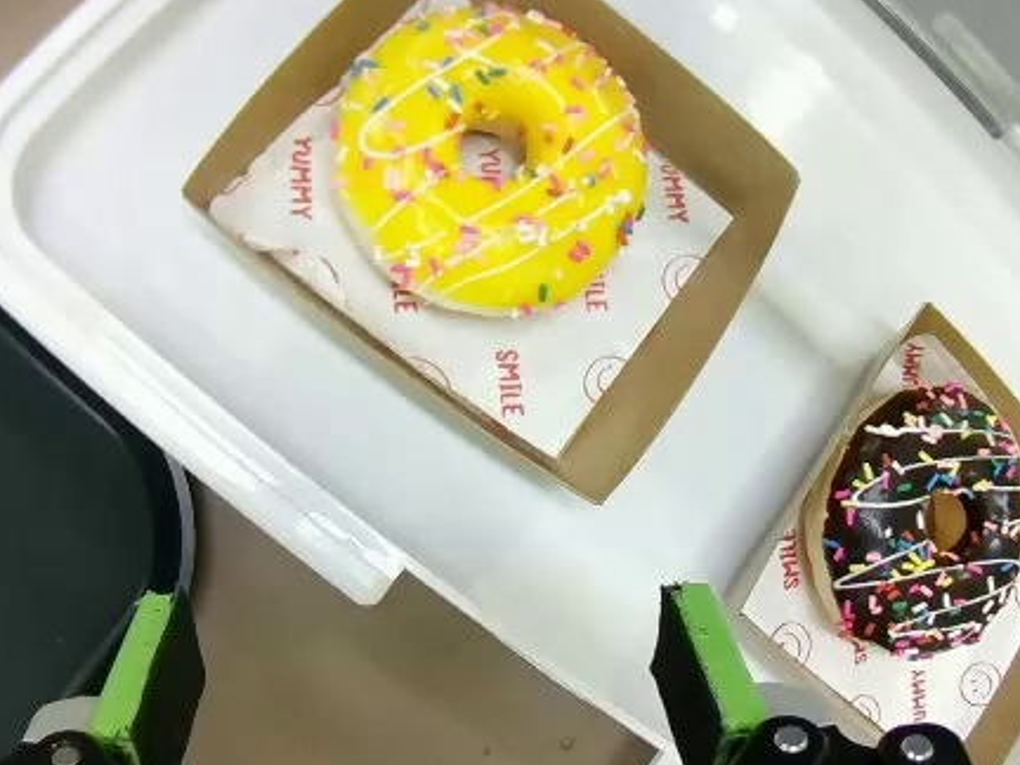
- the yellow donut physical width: 9 cm
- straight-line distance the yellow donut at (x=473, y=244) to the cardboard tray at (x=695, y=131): 9 cm
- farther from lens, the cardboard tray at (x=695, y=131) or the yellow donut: the cardboard tray
